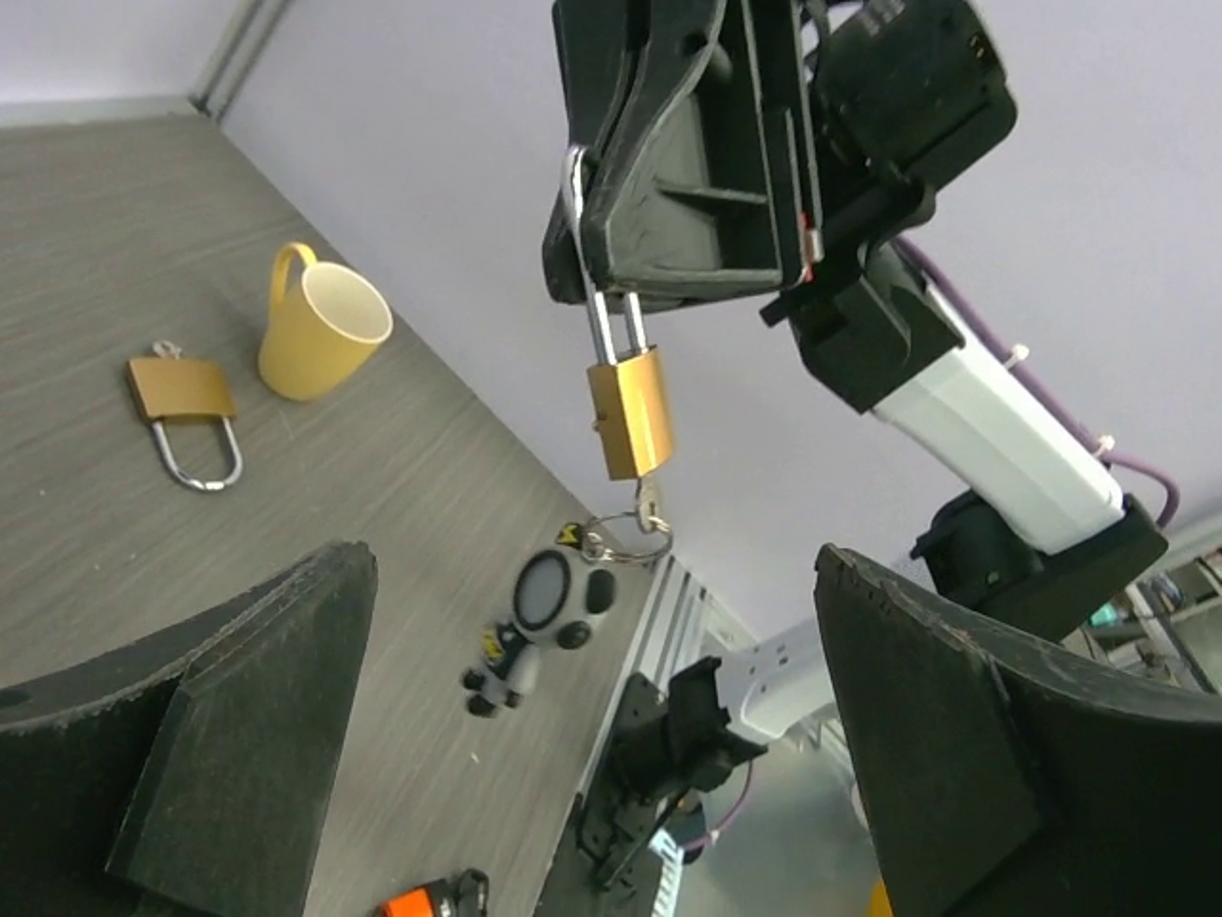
Please work out how wide the yellow mug near 329,319 is.
around 9.1cm
Tell me the width of the brass padlock near 176,390 in the real world.
around 6.2cm
Depth comparison between the brass padlock near 176,390 and the yellow mug near 329,319: which is farther?
the yellow mug
